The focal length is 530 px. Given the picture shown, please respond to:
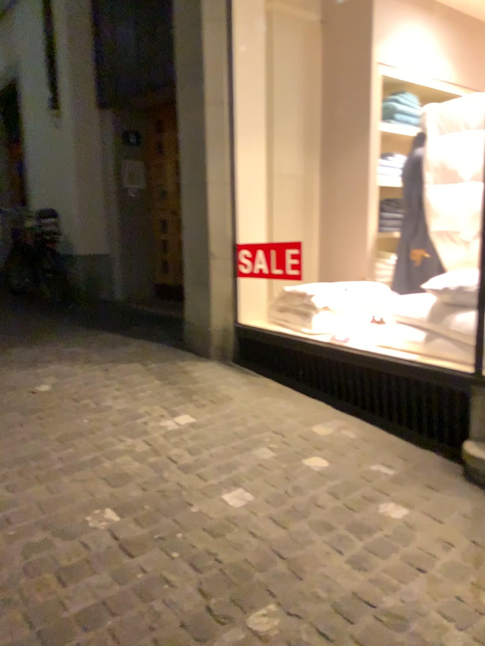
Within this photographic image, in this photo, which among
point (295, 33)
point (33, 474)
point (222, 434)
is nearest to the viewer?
point (33, 474)

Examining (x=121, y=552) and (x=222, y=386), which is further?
(x=222, y=386)

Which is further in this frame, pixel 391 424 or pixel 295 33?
pixel 295 33

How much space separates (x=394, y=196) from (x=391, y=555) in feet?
12.0

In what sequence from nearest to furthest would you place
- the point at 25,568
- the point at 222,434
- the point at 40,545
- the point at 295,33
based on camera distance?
1. the point at 25,568
2. the point at 40,545
3. the point at 222,434
4. the point at 295,33

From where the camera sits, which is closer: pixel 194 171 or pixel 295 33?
pixel 194 171

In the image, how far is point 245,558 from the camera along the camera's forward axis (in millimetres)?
1809

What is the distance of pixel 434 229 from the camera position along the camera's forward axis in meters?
3.57

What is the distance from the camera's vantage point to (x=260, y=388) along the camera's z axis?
3.35 meters

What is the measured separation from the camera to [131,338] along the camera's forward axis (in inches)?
178

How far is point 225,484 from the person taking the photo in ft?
7.38

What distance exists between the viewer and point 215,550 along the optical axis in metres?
1.84

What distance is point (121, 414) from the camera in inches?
116

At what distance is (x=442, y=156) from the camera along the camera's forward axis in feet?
11.1

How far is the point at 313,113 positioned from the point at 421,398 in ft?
8.78

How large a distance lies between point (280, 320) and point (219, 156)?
4.19ft

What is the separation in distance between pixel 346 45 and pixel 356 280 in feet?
5.91

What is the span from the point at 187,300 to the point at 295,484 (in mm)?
1951

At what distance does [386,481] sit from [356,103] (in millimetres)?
2946

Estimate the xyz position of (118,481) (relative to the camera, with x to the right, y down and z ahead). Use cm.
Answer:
(-52, 71, 225)

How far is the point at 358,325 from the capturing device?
10.4ft

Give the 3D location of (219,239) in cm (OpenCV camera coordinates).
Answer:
(-16, -56, 391)

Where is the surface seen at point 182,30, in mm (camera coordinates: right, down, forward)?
(-408, -1959, 3623)
